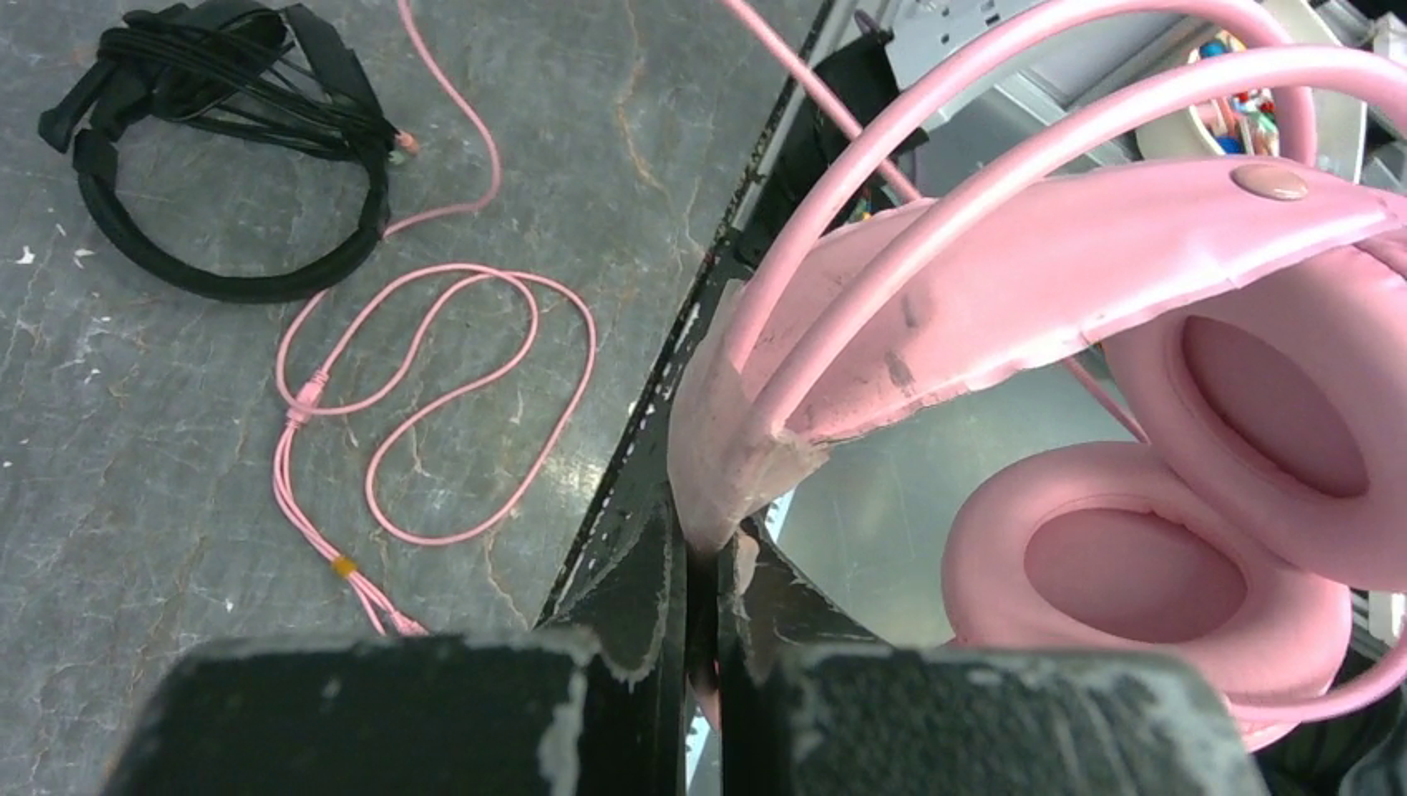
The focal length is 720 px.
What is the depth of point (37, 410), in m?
0.385
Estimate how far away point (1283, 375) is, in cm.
15.7
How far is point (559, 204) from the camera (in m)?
0.532
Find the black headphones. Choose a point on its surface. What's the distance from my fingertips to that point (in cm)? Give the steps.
Where the fingertips would meet: at (705, 489), depth: about 14.9 cm
Black headphones: at (198, 57), depth: about 39.0 cm
Ahead = object depth - fingertip depth = 39.0 - 14.9 = 24.1 cm
Right of the fingertips: about -28.2 cm
Down from the fingertips: about -20.7 cm
Total distance = sqrt(ahead^2 + right^2 + down^2) = sqrt(24.1^2 + (-28.2)^2 + (-20.7)^2) = 42.5 cm
